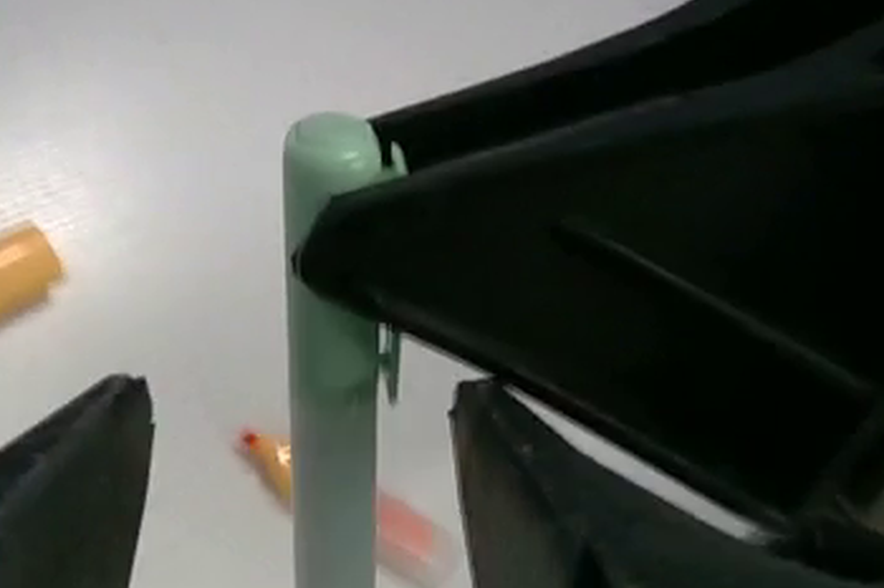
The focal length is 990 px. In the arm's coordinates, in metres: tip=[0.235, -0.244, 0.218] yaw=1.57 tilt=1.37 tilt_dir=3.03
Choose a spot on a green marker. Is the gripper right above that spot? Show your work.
Green marker: pixel (334, 152)
Where the gripper would land: (299, 394)
Offset right in the image ≈ -0.008 m, ignoring height (the point only appears right of the landing spot because of the viewpoint)
Offset up in the image ≈ 0.026 m
Image right, in the arm's axes = (cos(yaw), sin(yaw)) = (cos(1.57), sin(1.57)) = (0.001, 1.000)
Image up, in the arm's axes = (-sin(yaw), cos(yaw)) = (-1.000, 0.001)
Move = offset right · image right + offset up · image up = -0.008 · (0.001, 1.000) + 0.026 · (-1.000, 0.001) = (-0.026, -0.008) m
Goal = tip + move = (0.235, -0.244) + (-0.026, -0.008) = (0.209, -0.252) m
Distance to move = √((-0.026)² + (-0.008)²) = 0.027 m
Lined up (within 0.02 m)? 0.027 ≥ 0.02, so no
